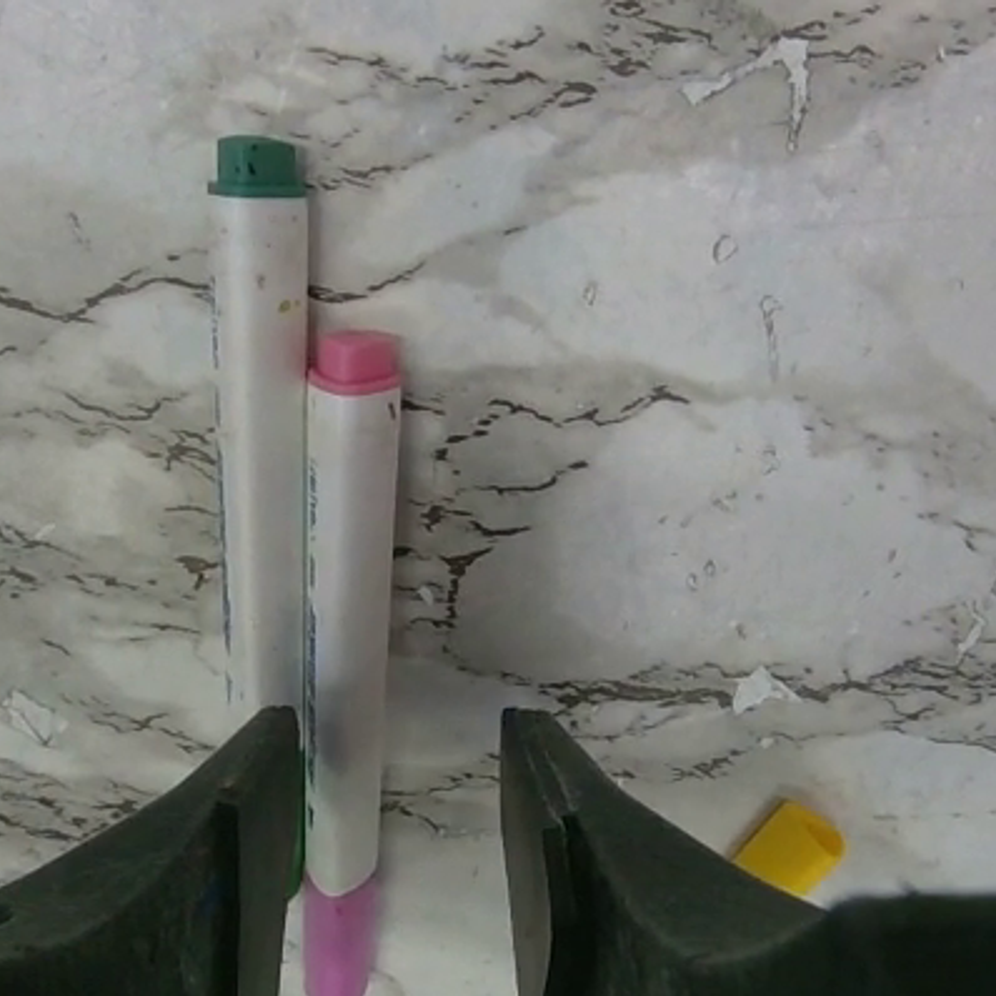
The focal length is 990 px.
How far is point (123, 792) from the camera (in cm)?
17.5
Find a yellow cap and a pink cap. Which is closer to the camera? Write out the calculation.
Yellow cap: pixel (794, 849), depth: about 16.5 cm
Pink cap: pixel (354, 361), depth: about 13.3 cm
Depths: 13.3 < 16.5
Answer: pink cap
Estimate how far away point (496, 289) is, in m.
0.14
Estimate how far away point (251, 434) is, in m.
0.14
